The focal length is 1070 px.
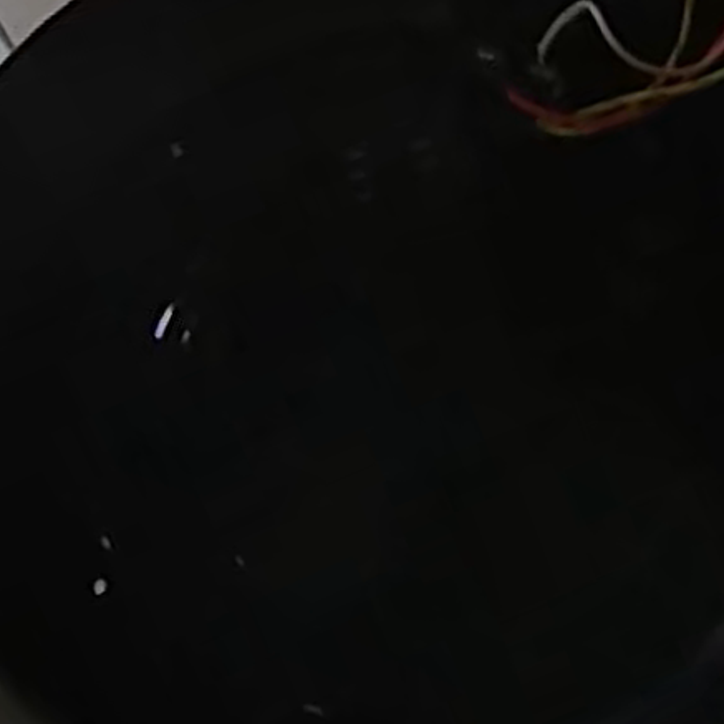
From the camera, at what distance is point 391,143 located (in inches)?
13.11

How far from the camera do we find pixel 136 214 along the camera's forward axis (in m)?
0.33

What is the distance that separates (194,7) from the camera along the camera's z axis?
33.0cm

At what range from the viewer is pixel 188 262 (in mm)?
331

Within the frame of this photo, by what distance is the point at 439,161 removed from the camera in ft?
1.09

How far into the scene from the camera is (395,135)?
33.3cm

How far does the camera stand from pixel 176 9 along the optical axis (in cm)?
32.9
